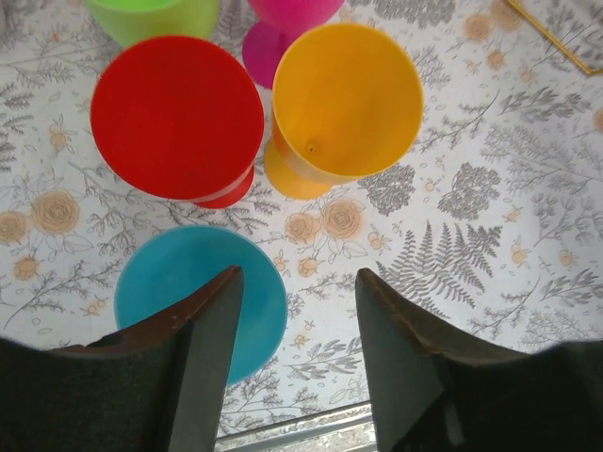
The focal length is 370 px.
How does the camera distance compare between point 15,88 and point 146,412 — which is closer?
point 146,412

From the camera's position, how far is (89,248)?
32.9 centimetres

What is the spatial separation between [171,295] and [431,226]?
0.269 meters

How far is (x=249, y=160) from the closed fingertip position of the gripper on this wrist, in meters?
0.072

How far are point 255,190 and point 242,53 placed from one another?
5.22 inches

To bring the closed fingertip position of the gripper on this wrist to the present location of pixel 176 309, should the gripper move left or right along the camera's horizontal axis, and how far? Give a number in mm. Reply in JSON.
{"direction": "left", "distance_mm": 31}

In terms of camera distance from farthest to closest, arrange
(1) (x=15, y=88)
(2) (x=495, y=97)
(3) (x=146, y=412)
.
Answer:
1. (2) (x=495, y=97)
2. (1) (x=15, y=88)
3. (3) (x=146, y=412)

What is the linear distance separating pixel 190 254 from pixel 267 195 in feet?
0.545

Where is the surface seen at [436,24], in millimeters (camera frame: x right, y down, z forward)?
(139, -216, 378)

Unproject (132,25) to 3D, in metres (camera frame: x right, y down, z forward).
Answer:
(-0.092, -0.110, 0.194)

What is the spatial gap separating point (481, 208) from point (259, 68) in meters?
0.265

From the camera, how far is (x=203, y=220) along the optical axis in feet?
1.123

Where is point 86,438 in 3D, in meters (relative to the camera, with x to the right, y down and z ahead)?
(-0.031, 0.030, 0.052)

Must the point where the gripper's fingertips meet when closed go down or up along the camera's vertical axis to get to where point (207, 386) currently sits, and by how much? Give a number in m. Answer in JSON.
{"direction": "down", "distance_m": 0.025}

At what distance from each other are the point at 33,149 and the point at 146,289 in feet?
0.777

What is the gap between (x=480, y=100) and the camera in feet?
1.254

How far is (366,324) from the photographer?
13.2 cm

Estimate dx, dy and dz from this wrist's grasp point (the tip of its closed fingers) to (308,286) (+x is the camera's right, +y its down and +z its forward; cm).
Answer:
(0.9, 3.5, 20.4)

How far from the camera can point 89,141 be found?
33.1 cm

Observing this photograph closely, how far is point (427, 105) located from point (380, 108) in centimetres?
17.2

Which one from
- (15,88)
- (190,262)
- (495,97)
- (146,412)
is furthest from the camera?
(495,97)

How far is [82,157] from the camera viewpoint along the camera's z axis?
0.330 metres

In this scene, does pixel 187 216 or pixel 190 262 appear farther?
pixel 187 216

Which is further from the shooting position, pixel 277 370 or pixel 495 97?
pixel 495 97

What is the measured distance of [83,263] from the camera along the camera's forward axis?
32.8 cm

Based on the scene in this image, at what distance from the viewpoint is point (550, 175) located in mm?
391

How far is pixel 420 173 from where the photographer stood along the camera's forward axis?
1.218ft
